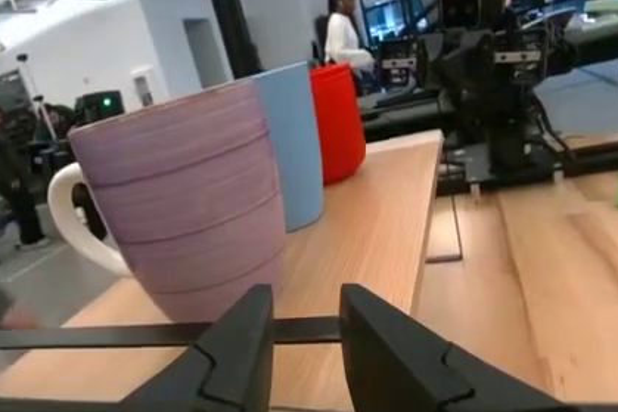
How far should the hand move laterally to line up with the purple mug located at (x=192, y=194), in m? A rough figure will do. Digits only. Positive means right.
-0.04
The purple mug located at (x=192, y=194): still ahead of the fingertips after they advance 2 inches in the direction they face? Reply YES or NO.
YES
